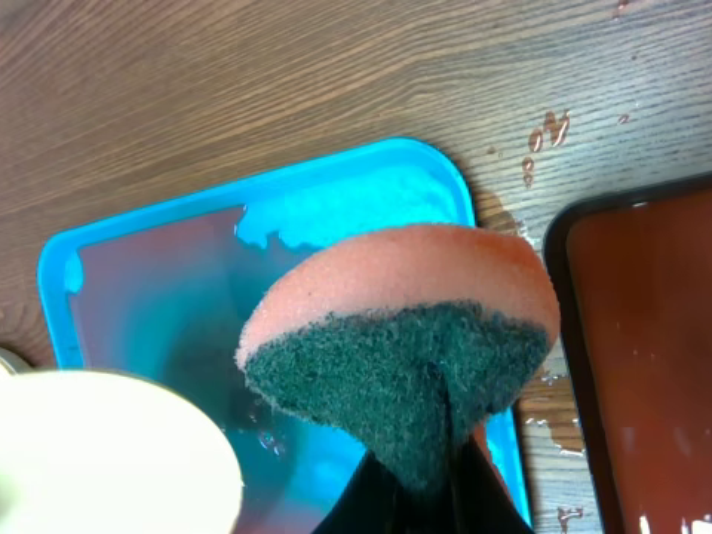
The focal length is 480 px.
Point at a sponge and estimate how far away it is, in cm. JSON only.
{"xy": [402, 331], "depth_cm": 6.7}
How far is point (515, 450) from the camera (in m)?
0.301
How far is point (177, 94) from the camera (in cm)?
36.9
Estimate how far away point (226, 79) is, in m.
0.351
